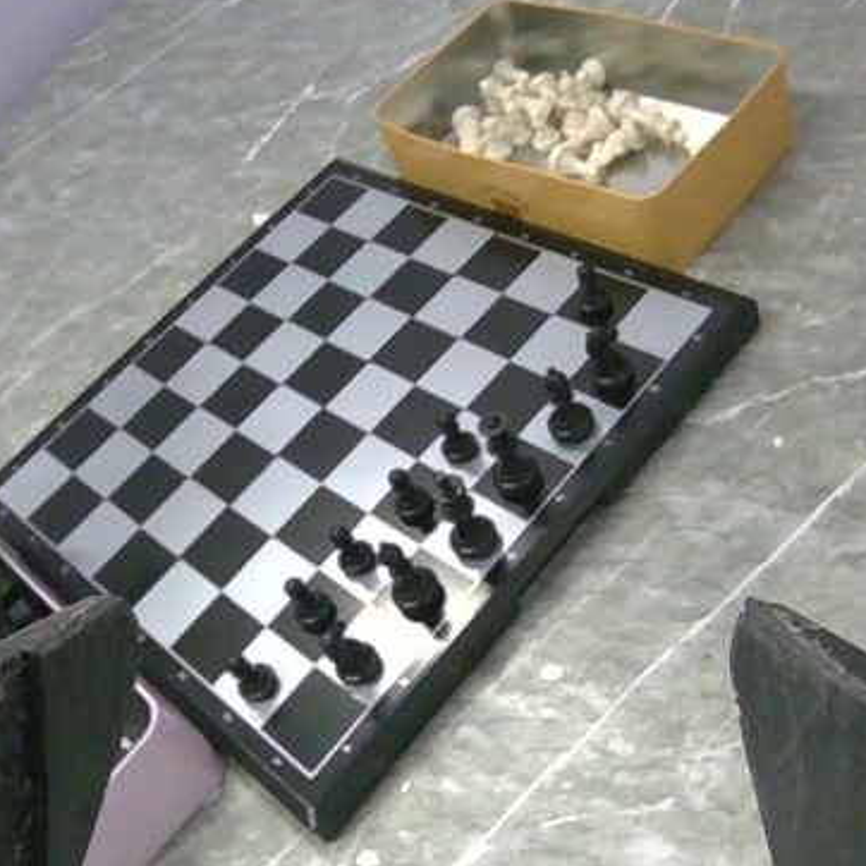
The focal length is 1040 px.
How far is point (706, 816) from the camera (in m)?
0.34
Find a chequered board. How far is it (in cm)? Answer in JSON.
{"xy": [379, 319], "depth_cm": 50.8}
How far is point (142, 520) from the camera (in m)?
0.48
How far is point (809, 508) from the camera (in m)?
0.40
